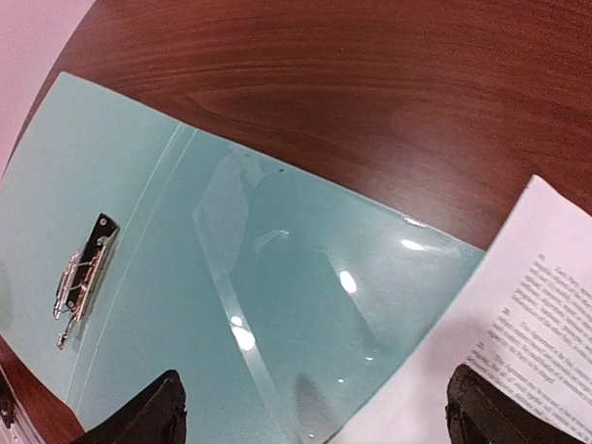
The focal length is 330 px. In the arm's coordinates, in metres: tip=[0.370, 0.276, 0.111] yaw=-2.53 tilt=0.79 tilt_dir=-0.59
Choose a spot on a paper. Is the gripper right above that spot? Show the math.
Paper: pixel (535, 322)
Going straight down, the gripper lands at: (368, 357)
Error right in the picture ≈ 0.092 m
Error up in the picture ≈ 0.010 m
Picture right, in the arm's axes = (cos(yaw), sin(yaw)) = (cos(-2.53), sin(-2.53)) = (-0.819, -0.574)
Picture up, in the arm's axes = (-sin(yaw), cos(yaw)) = (0.574, -0.819)
Move = error right * picture right + error up * picture up = 0.092 * (-0.819, -0.574) + 0.010 * (0.574, -0.819) = (-0.070, -0.061) m
New position = tip + move = (0.370, 0.276) + (-0.070, -0.061) = (0.300, 0.215) m
Distance to move = sqrt((-0.070)^2 + (-0.061)^2) = 0.093 m
Lined up (within 0.02 m)? 0.093 >= 0.02, so no
